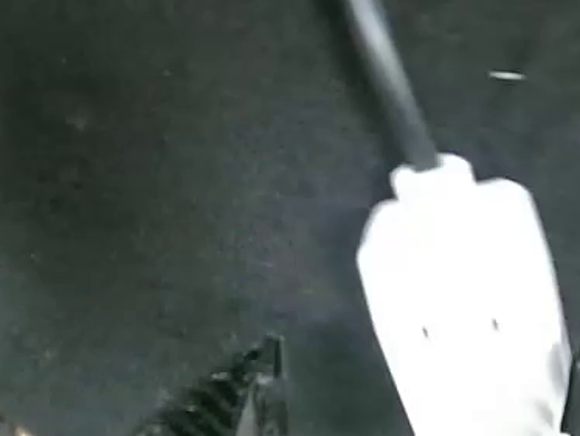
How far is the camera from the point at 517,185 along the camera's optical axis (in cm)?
12.1

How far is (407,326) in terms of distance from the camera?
130mm

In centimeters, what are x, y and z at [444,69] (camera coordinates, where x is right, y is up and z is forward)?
(2.5, 2.4, 11.5)

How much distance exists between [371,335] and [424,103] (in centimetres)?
5.0

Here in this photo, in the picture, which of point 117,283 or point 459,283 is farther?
point 117,283

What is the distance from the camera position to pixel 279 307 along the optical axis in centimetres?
14.3

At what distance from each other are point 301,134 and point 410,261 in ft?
0.099

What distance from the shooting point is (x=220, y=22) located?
118 millimetres

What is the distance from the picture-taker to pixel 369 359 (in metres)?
0.145

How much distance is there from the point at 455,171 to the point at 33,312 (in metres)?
0.095

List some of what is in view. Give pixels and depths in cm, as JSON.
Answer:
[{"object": "black bench", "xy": [84, 87], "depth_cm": 12.9}, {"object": "white outlet socket", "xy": [462, 297], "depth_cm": 12.6}]

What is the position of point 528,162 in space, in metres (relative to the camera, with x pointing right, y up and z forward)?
(0.041, 0.010, 0.119)

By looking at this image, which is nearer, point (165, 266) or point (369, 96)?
point (369, 96)

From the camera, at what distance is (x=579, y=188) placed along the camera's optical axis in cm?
11.9

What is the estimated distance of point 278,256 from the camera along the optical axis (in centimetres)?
13.7

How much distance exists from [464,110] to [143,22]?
55 mm

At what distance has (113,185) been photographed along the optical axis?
0.137m

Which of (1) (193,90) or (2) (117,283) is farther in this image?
(2) (117,283)
